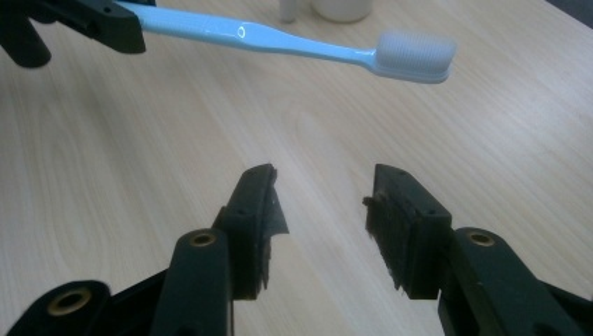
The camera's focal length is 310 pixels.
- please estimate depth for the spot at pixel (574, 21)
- The z-distance from the camera to the spot at pixel (574, 21) is 33.3 centimeters.
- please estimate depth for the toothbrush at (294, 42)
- The z-distance from the camera to the toothbrush at (294, 42) is 13.2 centimeters.
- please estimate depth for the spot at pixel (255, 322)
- The z-distance from the camera to the spot at pixel (255, 322) is 19.3 centimeters.
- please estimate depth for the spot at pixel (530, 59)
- The z-distance from the camera to the spot at pixel (530, 59) is 30.6 centimeters.
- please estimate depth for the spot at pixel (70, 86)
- The z-distance from the camera to the spot at pixel (70, 86) is 28.7 centimeters.
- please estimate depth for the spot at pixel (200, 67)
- The z-distance from the camera to the spot at pixel (200, 67) is 29.9 centimeters.
